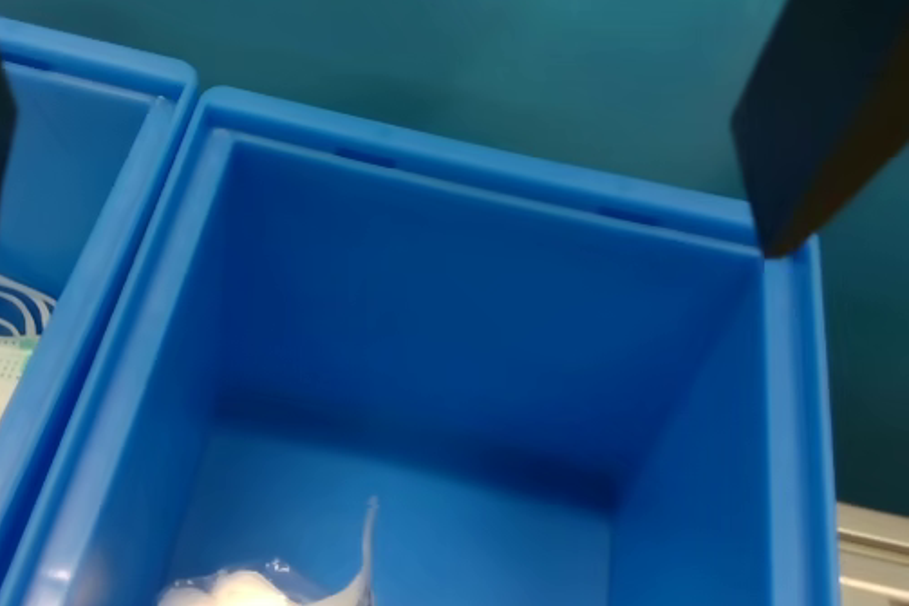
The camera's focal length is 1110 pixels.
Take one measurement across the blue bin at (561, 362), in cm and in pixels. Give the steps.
True size ~ 16.1 cm
Edges: (87, 382), (824, 385)
Size in the image = sqrt((824 - 87)**2 + (385 - 382)**2) = 737 px
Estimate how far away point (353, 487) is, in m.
0.351
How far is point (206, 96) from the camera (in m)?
0.273
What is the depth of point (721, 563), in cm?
25.7
